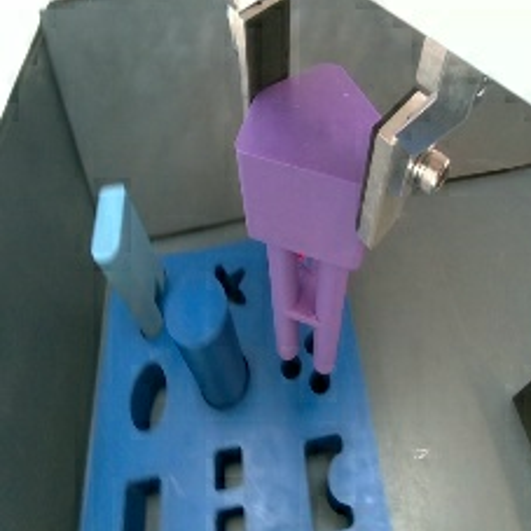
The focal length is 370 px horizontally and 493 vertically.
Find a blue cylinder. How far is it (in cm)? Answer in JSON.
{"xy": [197, 319], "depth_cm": 23.5}
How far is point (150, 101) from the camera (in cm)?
41.9
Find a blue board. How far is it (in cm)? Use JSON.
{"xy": [183, 459], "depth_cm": 29.2}
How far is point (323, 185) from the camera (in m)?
0.146
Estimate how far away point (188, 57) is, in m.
0.414
